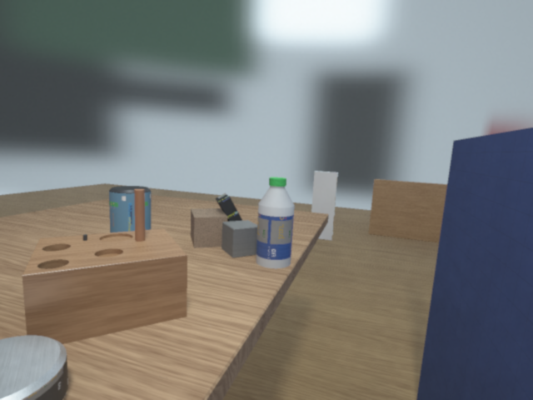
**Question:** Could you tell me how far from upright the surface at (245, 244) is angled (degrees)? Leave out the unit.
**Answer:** 0

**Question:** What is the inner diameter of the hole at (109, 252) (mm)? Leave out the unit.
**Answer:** 29

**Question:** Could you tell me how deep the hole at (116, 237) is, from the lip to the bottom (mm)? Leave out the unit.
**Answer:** 4

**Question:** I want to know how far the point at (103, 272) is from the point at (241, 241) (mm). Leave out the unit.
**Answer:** 283

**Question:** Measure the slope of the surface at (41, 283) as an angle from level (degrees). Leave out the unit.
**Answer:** 90

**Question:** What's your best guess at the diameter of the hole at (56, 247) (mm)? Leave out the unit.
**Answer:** 27

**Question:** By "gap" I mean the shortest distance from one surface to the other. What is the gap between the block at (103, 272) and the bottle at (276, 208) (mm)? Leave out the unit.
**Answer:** 157

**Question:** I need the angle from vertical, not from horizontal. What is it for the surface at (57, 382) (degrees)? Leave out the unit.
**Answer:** 0

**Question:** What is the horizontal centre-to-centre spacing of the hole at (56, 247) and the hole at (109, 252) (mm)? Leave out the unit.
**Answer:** 65

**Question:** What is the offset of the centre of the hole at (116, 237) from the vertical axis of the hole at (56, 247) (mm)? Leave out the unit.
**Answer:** 66

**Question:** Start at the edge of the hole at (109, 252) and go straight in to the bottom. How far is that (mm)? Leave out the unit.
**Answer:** 6

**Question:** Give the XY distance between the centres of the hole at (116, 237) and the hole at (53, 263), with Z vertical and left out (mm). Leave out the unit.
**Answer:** 98

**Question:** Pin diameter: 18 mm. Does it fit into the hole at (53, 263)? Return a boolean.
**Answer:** true

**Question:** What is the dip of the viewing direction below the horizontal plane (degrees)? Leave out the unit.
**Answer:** 9

